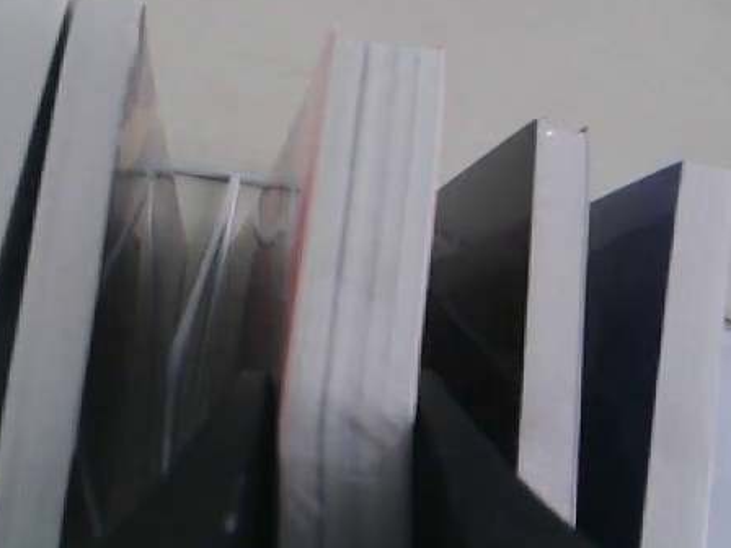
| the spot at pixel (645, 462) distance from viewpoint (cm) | 15 |
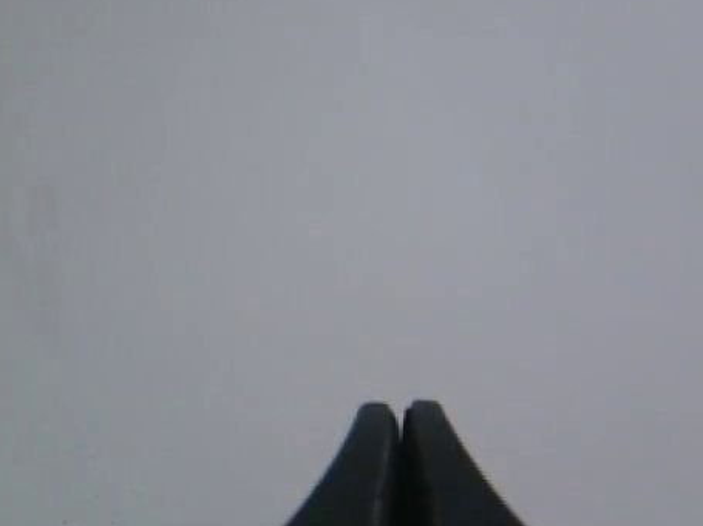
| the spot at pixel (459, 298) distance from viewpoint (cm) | 34 |
